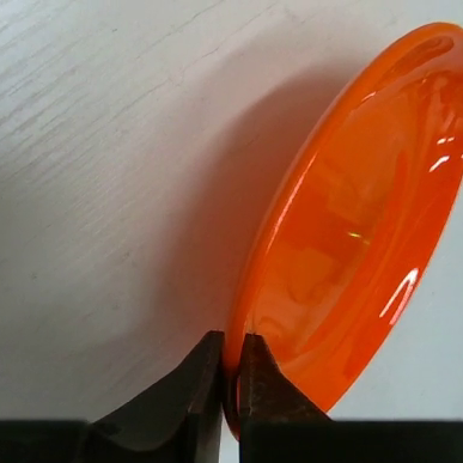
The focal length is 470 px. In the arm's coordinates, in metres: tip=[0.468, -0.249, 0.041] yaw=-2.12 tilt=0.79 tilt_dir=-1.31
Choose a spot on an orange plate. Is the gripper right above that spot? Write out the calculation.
Orange plate: at (367, 215)
Where the gripper would land: (194, 317)
Gap right in the image ≈ 0.074 m
Gap up in the image ≈ 0.030 m
Image right, in the arm's axes = (cos(yaw), sin(yaw)) = (cos(-2.12), sin(-2.12)) = (-0.522, -0.853)
Image up, in the arm's axes = (-sin(yaw), cos(yaw)) = (0.853, -0.522)
Move = gap right * image right + gap up * image up = 0.074 * (-0.522, -0.853) + 0.030 * (0.853, -0.522) = (-0.013, -0.079) m
Goal = tip + move = (0.468, -0.249) + (-0.013, -0.079) = (0.455, -0.328) m
Length of the move = sqrt((-0.013)^2 + (-0.079)^2) = 0.080 m
Lined up (within 0.02 m)? 0.080 >= 0.02, so no
